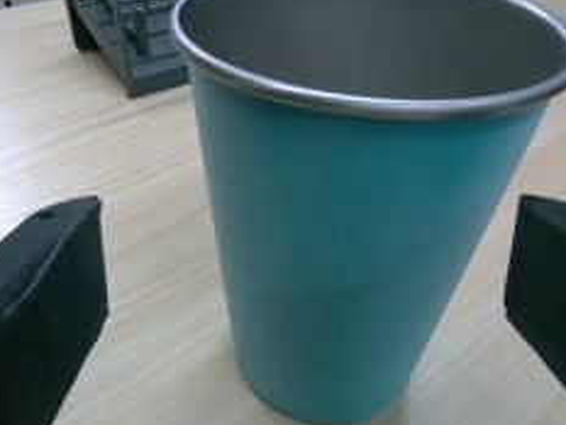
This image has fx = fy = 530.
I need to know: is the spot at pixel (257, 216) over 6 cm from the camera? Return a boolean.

True

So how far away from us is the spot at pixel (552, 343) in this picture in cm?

Around 8.8 cm.

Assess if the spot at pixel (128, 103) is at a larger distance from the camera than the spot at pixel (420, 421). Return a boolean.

True

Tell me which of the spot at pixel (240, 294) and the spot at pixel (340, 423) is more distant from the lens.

The spot at pixel (340, 423).

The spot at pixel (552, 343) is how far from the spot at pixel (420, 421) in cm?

Around 8.8 cm.

